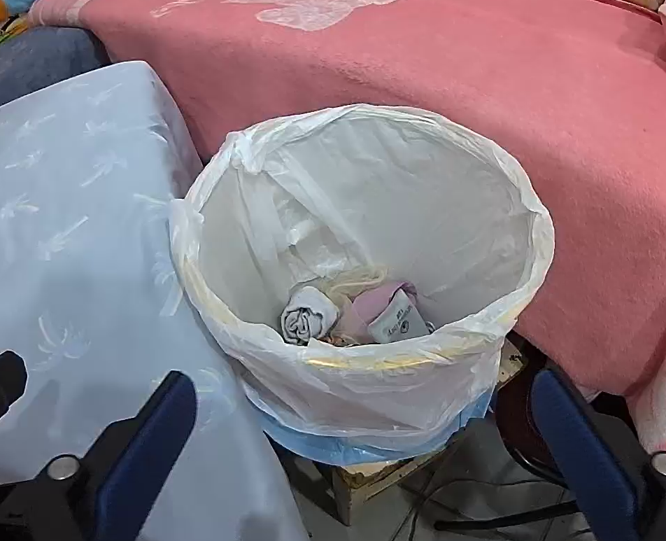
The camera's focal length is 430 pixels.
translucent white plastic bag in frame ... yes
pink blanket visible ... yes
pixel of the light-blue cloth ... (14, 237)
